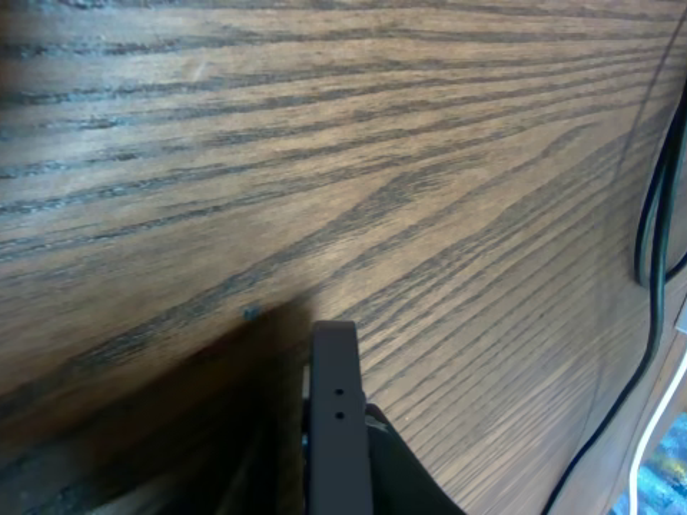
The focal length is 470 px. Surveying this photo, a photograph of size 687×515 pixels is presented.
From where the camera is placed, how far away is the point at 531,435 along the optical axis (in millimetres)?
235

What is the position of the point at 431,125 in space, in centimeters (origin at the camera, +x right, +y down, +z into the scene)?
(1.8, -2.7, 9.7)

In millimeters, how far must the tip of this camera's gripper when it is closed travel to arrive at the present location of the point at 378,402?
33

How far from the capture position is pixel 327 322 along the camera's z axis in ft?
0.305

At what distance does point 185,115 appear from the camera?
0.205 feet

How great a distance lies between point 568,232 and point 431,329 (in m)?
0.075

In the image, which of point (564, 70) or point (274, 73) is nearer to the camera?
point (274, 73)

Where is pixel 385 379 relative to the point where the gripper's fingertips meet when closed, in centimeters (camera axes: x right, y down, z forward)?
(1.7, -0.2, 2.7)

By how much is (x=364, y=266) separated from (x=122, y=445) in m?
0.056

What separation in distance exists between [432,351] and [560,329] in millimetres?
98

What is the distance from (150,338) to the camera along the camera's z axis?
0.233ft

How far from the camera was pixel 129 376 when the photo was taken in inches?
2.79

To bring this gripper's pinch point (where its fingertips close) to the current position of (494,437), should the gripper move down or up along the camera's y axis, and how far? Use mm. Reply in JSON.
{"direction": "down", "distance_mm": 42}

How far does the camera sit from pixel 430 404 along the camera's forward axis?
0.145 metres

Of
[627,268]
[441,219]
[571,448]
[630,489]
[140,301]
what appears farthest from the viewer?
[630,489]

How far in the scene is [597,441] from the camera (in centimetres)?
33.6

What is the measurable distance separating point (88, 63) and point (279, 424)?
76mm

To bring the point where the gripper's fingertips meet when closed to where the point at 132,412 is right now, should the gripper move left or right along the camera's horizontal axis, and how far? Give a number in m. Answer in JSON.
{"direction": "left", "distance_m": 0.029}

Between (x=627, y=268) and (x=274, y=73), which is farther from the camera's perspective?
(x=627, y=268)

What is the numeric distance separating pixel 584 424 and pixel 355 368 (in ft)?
0.948

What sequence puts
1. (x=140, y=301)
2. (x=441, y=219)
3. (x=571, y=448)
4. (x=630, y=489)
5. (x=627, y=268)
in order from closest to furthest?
1. (x=140, y=301)
2. (x=441, y=219)
3. (x=627, y=268)
4. (x=571, y=448)
5. (x=630, y=489)

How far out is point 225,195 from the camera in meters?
0.071

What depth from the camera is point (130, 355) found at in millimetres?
70

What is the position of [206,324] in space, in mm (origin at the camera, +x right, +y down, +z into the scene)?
(-23, 11, 77)

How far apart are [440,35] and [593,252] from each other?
0.140 m

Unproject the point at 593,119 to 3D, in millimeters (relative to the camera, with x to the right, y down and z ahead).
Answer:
(78, -43, 149)

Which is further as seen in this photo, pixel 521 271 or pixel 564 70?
pixel 521 271
